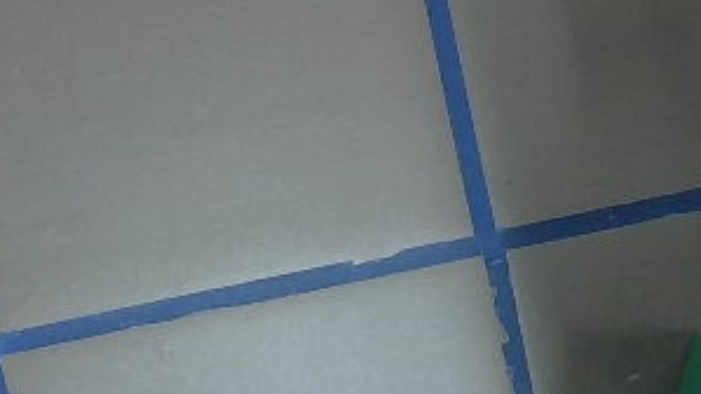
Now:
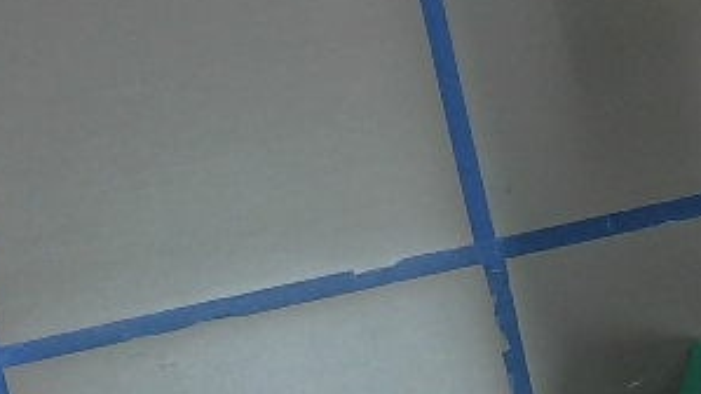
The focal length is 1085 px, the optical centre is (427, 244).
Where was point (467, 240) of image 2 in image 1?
[468, 231]
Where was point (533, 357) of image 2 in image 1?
[533, 350]
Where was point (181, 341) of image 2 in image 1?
[178, 330]
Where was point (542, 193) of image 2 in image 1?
[544, 185]
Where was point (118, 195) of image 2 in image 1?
[114, 183]
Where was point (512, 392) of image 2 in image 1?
[511, 385]
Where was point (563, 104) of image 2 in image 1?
[567, 94]
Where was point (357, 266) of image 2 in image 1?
[356, 256]
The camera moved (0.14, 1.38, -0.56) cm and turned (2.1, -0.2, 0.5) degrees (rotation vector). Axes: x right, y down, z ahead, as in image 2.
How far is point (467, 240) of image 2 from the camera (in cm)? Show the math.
Same point in image 1: (468, 231)
Lens distortion: small
Corrected for the turn = (468, 231) rotated by (-2.1, 0.2, -0.5) degrees = (472, 270)
Parallax in y = 270 − 240 = 30 px
Pixels from centre = 270 − 244 = 26 px
Depth = (focal length × move down − pixels from centre × move ahead) / parallax = (1085 × 1.38 − 26 × (-0.56)) / 30 = (1497.3 − (-14.56)) / 30 = 1511.86 / 30 = 50.4 cm
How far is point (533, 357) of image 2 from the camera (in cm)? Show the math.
Same point in image 1: (533, 350)
Lens distortion: small
Corrected for the turn = (533, 350) rotated by (-2.1, 0.2, -0.5) degrees = (538, 389)
Parallax in y = 389 − 357 = 32 px
Pixels from centre = 389 − 244 = 145 px
Depth = (focal length × move down − pixels from centre × move ahead) / parallax = (1085 × 1.38 − 145 × (-0.56)) / 32 = (1497.3 − (-81.2)) / 32 = 1578.5 / 32 = 49.3 cm
